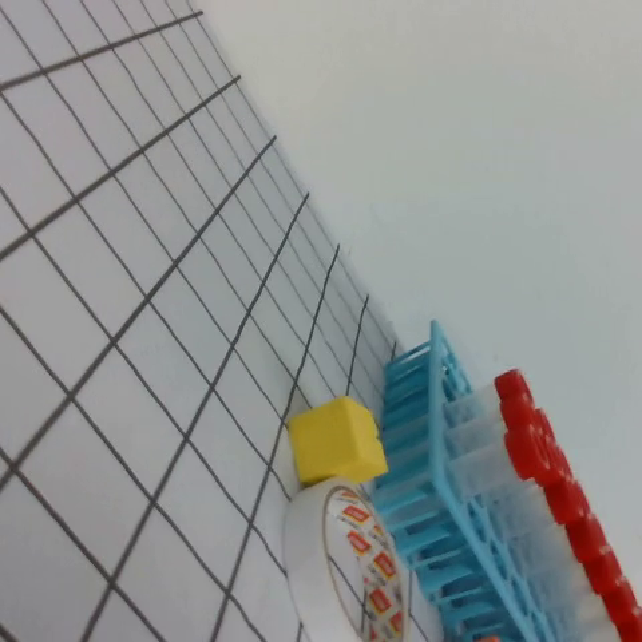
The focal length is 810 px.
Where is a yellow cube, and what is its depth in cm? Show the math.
Pixel: (335, 435)
Opposite edges: (292, 455), (378, 432)
Apparent size = sqrt((378 - 292)^2 + (455 - 432)^2) = 89 px
Actual size: about 4.7 cm
Depth = focal length * actual size / apparent size = 810 * 4.7 / 89 = 42.8 cm
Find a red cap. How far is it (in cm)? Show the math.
Pixel: (510, 384)
Opposite edges: (494, 384), (527, 384)
Apparent size = 527 - 494 = 33 px
Actual size: about 2.2 cm
Depth = focal length * actual size / apparent size = 810 * 2.2 / 33 = 54.0 cm
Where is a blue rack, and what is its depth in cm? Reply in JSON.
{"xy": [447, 541], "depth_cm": 49.5}
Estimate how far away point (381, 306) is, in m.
0.703
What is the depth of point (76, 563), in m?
0.245
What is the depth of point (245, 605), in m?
0.319
